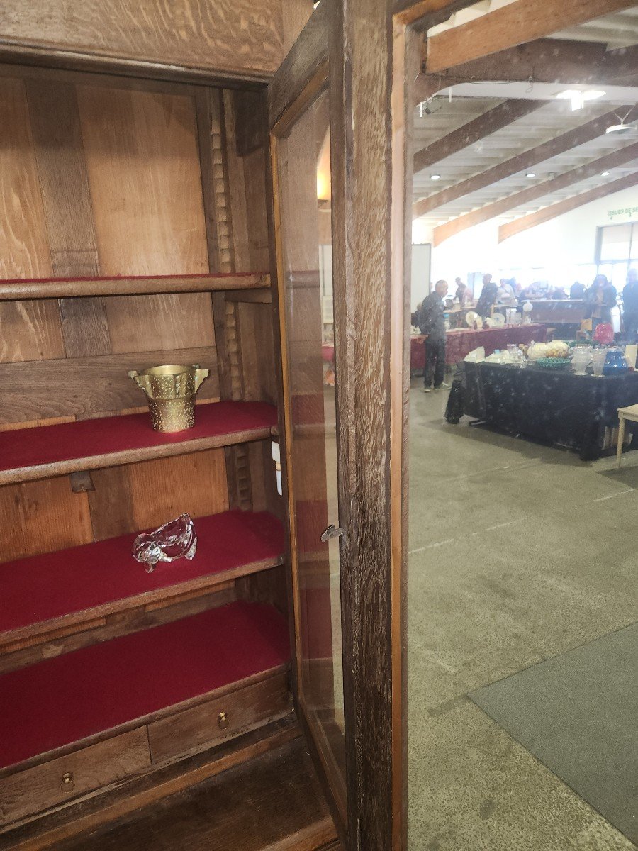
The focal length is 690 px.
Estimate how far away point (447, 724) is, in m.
1.62
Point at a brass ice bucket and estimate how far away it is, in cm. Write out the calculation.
Position in the image: (170, 394)
Edges: (165, 365), (178, 430)
Apparent size = √((178 − 165)² + (430 − 365)²) = 66 px
Physical size ≈ 12.1 cm
Distance = focal length × physical size / apparent size = 690 × 12.1 / 66 = 126.5 cm
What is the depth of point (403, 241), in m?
0.84
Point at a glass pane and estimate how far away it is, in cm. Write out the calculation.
Position in the image: (313, 425)
Edges: (303, 118), (344, 797)
Apparent size = √((344 − 303)² + (797 − 118)²) = 680 px
Physical size ≈ 122.4 cm
Distance = focal length × physical size / apparent size = 690 × 122.4 / 680 = 124.2 cm
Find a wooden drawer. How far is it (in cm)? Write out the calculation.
Position in the image: (216, 723)
Edges: (152, 745), (288, 691)
Apparent size = √((288 − 152)² + (745 − 691)²) = 146 px
Physical size ≈ 29.3 cm
Distance = focal length × physical size / apparent size = 690 × 29.3 / 146 = 138.5 cm
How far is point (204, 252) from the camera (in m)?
1.42
